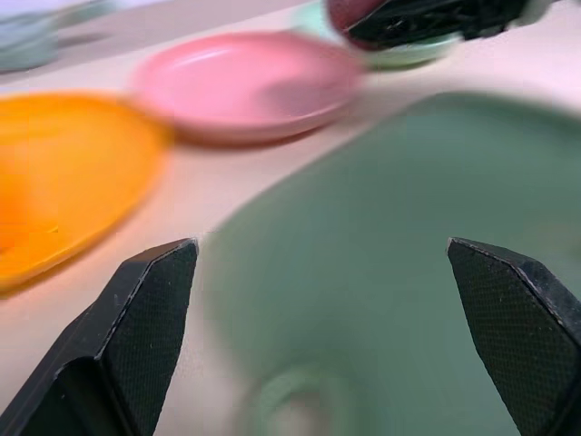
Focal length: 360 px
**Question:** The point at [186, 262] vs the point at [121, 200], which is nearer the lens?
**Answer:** point at [186, 262]

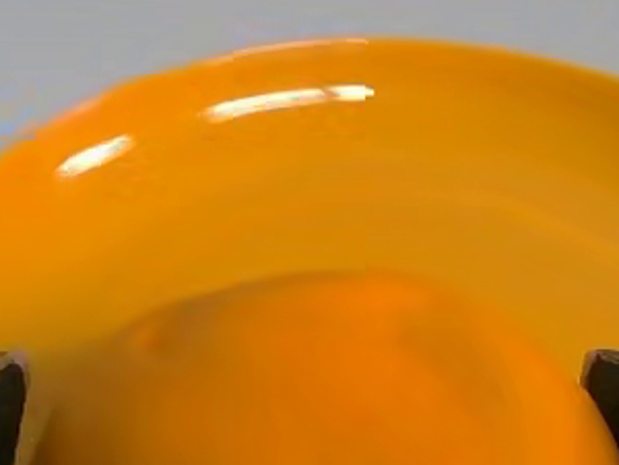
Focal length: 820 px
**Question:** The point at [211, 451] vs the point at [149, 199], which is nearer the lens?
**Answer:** point at [211, 451]

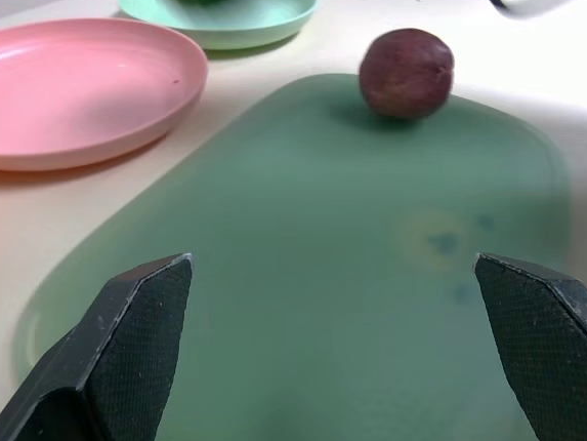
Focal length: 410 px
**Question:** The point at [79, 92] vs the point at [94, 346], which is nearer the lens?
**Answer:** point at [94, 346]

